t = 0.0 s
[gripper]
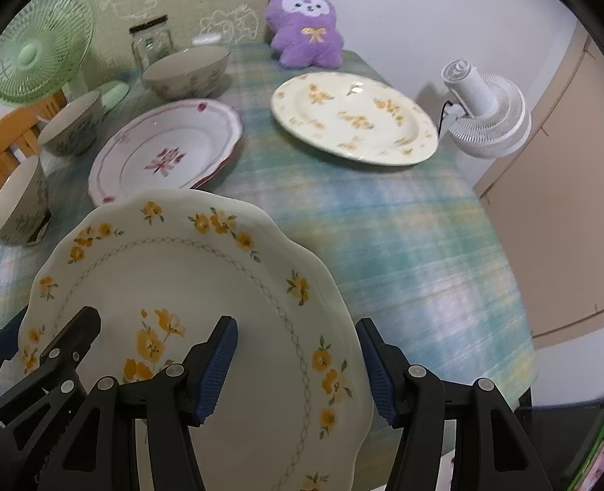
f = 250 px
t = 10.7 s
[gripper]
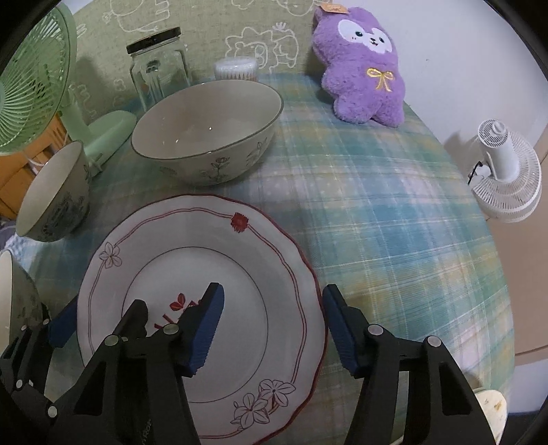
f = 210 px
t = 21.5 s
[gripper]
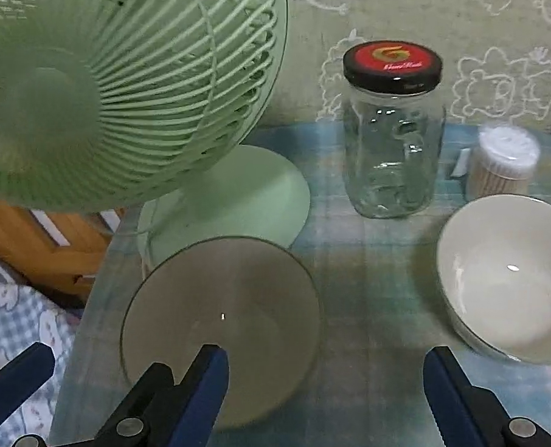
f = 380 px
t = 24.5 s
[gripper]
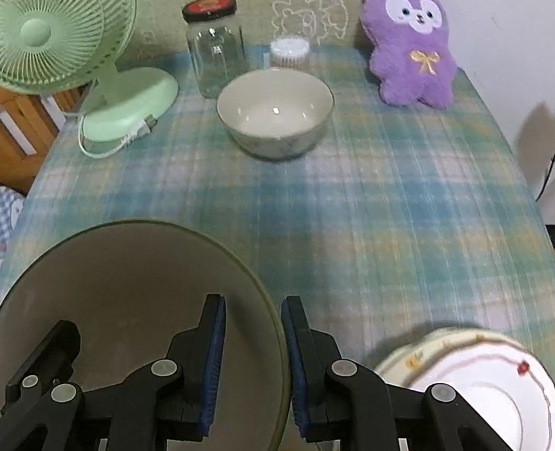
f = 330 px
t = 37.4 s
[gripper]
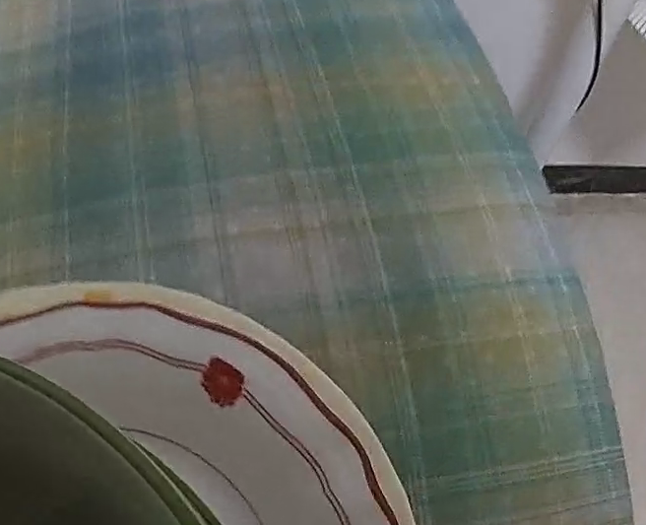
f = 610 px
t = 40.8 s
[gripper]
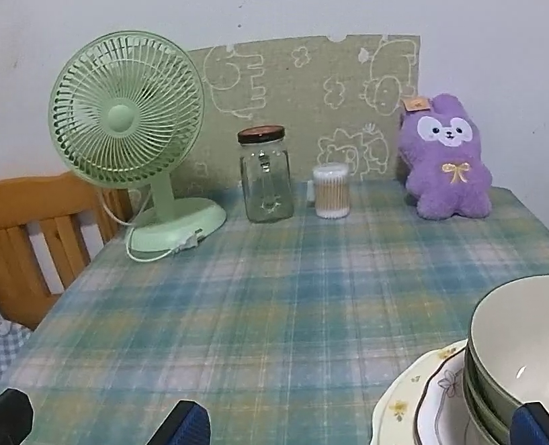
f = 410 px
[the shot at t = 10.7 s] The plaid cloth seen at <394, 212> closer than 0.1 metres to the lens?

no

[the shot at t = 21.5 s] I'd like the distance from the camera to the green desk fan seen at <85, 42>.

0.121 metres

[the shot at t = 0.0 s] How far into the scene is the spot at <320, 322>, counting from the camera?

0.105 metres

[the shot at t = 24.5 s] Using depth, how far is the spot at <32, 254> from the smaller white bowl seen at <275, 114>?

0.357 metres

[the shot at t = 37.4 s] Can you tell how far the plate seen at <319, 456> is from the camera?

0.150 metres

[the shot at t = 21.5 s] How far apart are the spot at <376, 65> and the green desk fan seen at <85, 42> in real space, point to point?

0.189 metres

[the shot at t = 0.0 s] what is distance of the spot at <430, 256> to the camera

0.216 metres

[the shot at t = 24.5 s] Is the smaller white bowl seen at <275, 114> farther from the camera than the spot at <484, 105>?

no

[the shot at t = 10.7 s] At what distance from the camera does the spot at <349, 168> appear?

0.208 metres

